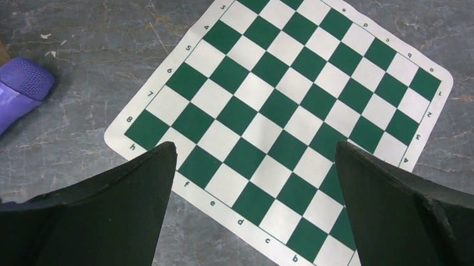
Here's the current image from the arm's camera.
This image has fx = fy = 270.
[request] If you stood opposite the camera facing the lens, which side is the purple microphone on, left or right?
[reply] right
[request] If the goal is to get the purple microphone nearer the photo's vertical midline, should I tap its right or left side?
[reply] left
